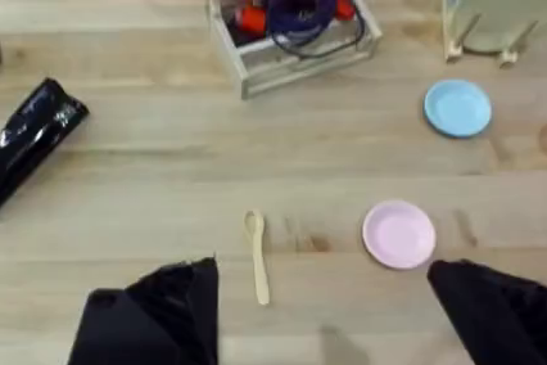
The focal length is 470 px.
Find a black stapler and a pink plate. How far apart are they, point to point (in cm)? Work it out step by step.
Black stapler: pixel (22, 147), depth ≈ 52.8 cm
Pink plate: pixel (401, 237), depth ≈ 52.3 cm
Offset across the image ≈ 43.7 cm
Depth offset = 52.8 - 52.3 = 0.5 cm
Straight-line distance = sqrt(offset across the image^2 + depth offset^2) = sqrt(43.7^2 + 0.5^2) = 43.7 cm
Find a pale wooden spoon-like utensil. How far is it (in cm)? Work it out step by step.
Pixel: (258, 255)
Opposite edges: (252, 210), (267, 303)
Apparent size = sqrt((267 - 252)^2 + (303 - 210)^2) = 94 px
Actual size ≈ 10.9 cm
Distance from the camera = focal length * actual size / apparent size = 470 * 10.9 / 94 = 54.5 cm
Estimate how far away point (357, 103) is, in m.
0.58
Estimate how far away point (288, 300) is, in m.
0.51
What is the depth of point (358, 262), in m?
0.52
